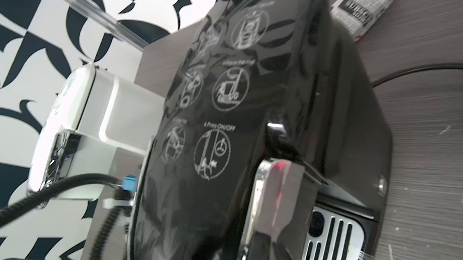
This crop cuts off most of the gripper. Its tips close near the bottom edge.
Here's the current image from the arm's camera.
How far is the printed sachet from me, looking through this camera (centimetres)? Roughly is fine. Tell me briefly. It's about 29 cm away.
Am I, at my fingertips, closer than 10 cm to the slotted drip tray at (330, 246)? Return a boolean. false
can u tell if the printed sachet is left or right of gripper
Tell me briefly. Hmm, right.
What would it take, sideways and vertically, for the arm to point at the black machine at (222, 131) (centimetres)? Roughly is fine. Answer in a sentence. The move is 1 cm to the left and 4 cm up.
To point directly at the printed sachet, which way does the arm need to shift in the wrist camera view, upward or downward? Tell me briefly. Move up in the image.
How far must you still advance to be level with the black machine (centimetres)? Roughly is fine. Tell me briefly. Still 4 cm.
